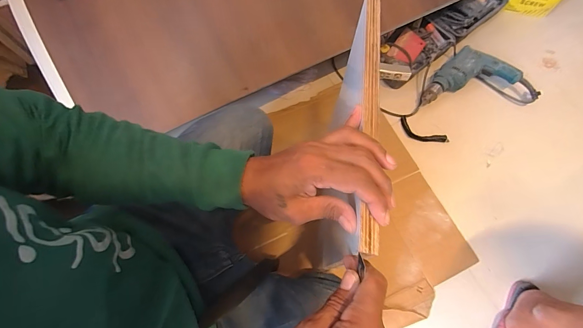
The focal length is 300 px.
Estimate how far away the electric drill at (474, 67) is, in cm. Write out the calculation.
Endpoints: (423, 96), (522, 72)
Real span ≈ 30.7 cm
Span in the image = √((522 - 423)² + (96 - 72)²) = 102 px
Depth = focal length · real span / span in the image = 300 · 30.7 / 102 = 90.3 cm
